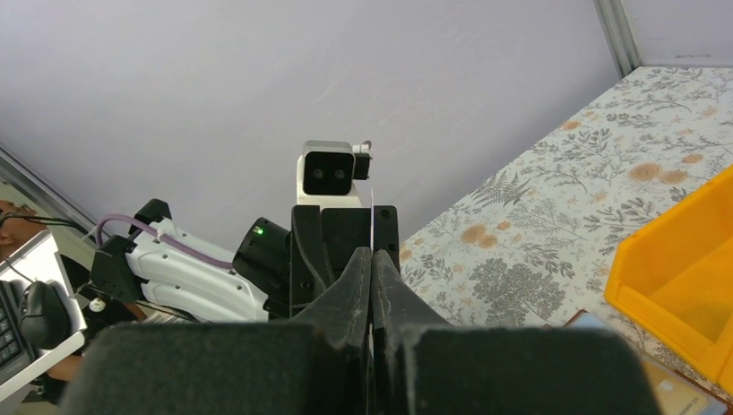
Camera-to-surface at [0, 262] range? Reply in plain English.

Judging by eye, the surface at [0, 262] is 63.2 cm from the camera.

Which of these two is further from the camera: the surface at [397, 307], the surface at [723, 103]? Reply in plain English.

Out of the surface at [397, 307] and the surface at [723, 103], the one further from the camera is the surface at [723, 103].

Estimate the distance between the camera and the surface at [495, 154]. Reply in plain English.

The picture puts the surface at [495, 154] at a depth of 81.1 cm.

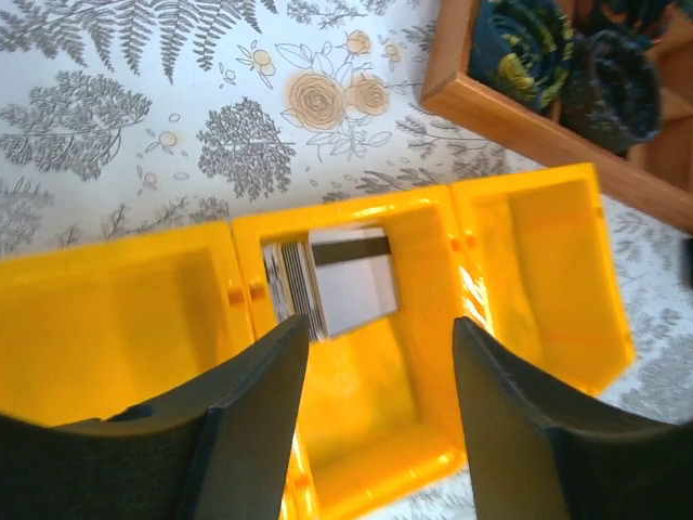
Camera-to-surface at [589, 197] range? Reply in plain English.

Judging by eye, the surface at [589, 197] is 30.0 cm from the camera.

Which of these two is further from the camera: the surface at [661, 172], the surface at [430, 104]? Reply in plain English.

Out of the surface at [661, 172] and the surface at [430, 104], the one further from the camera is the surface at [661, 172].

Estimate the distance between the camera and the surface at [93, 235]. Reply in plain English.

The picture puts the surface at [93, 235] at a depth of 26.3 cm.

